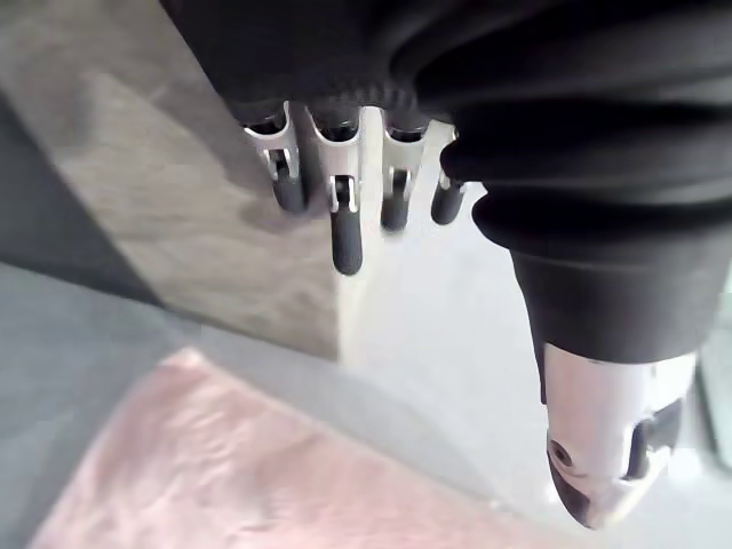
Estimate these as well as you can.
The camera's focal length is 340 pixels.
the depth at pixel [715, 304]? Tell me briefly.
Approximately 6.0 cm.
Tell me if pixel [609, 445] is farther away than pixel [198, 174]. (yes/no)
no
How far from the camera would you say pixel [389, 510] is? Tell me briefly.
Maybe 25.8 cm.
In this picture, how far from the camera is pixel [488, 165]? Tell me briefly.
Approximately 6.1 cm.
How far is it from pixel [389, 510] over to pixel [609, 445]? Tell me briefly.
Roughly 22.6 cm in a straight line.
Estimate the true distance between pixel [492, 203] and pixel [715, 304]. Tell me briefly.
Just about 4.2 cm.
